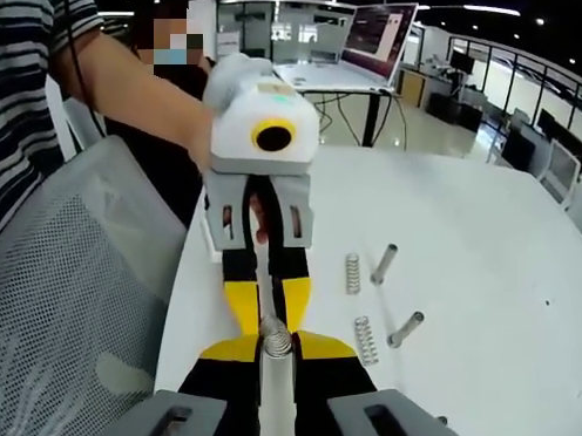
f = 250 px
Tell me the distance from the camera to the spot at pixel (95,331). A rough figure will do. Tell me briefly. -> Somewhere near 158 mm.
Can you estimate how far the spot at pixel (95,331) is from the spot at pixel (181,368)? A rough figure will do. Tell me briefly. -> About 91 mm apart.
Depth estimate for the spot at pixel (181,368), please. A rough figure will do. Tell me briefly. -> Approximately 188 mm.
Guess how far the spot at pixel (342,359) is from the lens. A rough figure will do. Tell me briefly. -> 79 mm from the camera.
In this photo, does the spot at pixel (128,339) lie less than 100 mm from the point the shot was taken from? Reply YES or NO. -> NO
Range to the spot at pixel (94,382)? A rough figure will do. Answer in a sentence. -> I'd say 132 mm.
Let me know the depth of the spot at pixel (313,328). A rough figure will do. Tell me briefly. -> Close to 235 mm.
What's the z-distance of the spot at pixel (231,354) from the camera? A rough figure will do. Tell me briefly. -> Approximately 86 mm.
